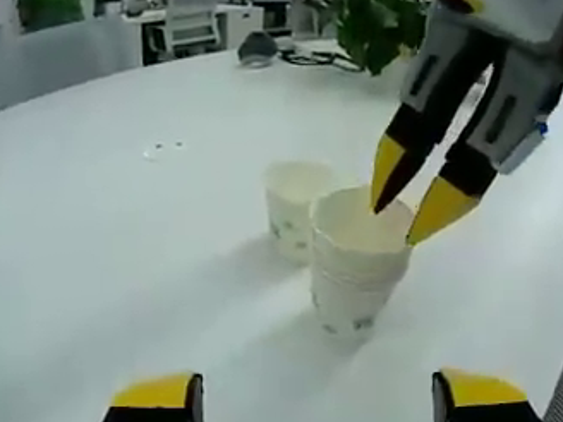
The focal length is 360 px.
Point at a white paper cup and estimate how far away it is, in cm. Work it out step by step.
Location: (294, 182)
Endpoints: (300, 162), (300, 263)
Size in the image = 263 - 162 = 101 px
Real size ~ 10.1 cm
Depth = focal length * real size / size in the image = 360 * 10.1 / 101 = 36.0 cm
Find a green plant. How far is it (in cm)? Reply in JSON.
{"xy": [381, 18], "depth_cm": 71.5}
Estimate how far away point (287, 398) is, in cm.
24.7
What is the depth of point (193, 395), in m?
0.09
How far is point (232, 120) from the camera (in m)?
0.65
